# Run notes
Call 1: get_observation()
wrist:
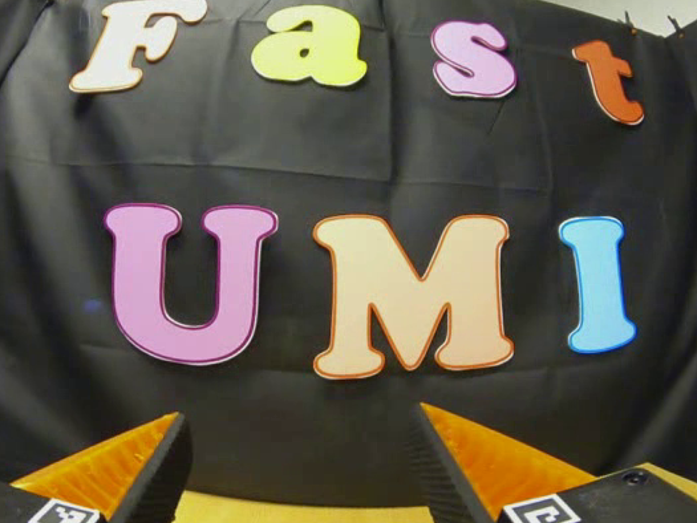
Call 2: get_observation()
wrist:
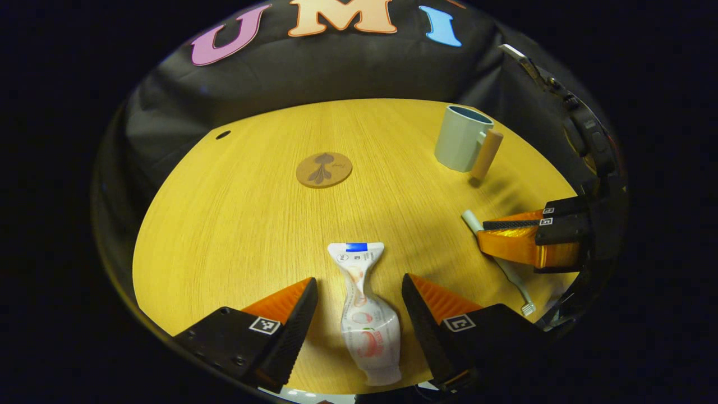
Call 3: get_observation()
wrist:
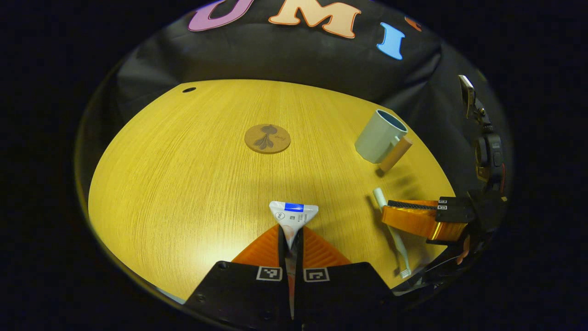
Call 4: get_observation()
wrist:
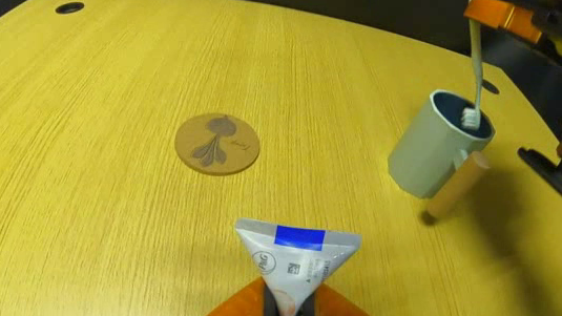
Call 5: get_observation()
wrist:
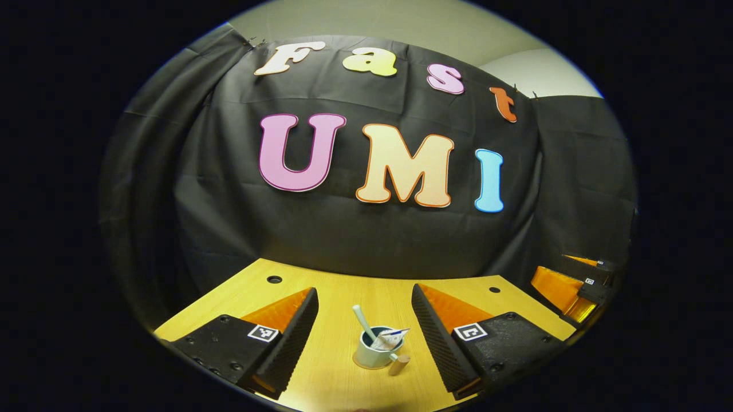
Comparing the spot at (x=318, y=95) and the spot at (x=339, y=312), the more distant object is the spot at (x=318, y=95).
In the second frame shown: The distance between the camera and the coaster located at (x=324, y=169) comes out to 24 cm.
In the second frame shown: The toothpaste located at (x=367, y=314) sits 11 cm from the camera.
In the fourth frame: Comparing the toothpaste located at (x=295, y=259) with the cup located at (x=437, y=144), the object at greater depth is the cup.
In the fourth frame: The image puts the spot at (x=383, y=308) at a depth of 22 cm.
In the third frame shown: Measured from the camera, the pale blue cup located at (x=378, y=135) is 22 cm away.
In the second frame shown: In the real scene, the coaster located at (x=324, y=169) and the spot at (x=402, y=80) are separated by 53 cm, point to point.
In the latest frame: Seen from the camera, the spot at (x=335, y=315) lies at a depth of 38 cm.
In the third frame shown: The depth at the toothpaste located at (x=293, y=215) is 13 cm.
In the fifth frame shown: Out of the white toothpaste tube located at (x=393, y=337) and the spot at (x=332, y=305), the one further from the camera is the spot at (x=332, y=305).
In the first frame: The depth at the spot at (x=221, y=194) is 69 cm.
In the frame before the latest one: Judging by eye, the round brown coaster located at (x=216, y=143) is 30 cm from the camera.
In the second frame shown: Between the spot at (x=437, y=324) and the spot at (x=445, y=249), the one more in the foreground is the spot at (x=437, y=324).
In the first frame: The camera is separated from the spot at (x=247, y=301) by 66 cm.
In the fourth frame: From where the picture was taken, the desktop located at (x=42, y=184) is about 23 cm away.
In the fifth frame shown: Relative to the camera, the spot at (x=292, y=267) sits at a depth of 61 cm.
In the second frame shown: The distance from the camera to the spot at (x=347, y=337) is 10 cm.
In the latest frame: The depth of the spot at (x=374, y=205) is 60 cm.
